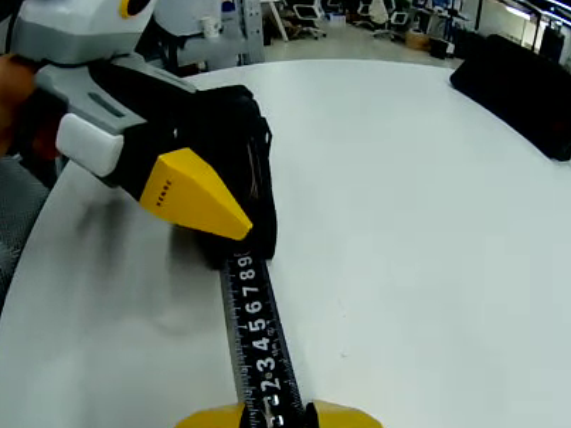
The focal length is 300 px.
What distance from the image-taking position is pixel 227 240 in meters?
0.156

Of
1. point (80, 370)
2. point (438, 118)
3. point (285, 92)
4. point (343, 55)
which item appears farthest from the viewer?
point (343, 55)

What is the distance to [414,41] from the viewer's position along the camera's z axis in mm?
3568

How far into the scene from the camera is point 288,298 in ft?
0.503

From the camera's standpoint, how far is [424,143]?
0.271 metres

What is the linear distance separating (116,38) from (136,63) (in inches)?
1.45

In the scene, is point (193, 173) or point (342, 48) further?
point (342, 48)

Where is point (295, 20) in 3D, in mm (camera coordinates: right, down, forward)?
(187, -2945, 3870)

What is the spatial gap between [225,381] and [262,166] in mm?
104

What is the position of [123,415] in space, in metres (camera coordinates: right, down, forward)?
(-0.078, 0.094, 0.105)

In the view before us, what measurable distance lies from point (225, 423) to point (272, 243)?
0.100 meters

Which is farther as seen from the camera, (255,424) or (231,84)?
(231,84)

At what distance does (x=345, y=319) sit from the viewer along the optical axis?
0.143m

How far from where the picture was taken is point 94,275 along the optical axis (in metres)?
0.167

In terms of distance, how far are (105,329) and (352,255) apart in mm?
150

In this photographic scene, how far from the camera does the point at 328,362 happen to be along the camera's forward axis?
12.8 centimetres

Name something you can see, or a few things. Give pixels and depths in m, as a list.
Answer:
- case (225, 160): 0.140 m

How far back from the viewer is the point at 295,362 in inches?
5.04
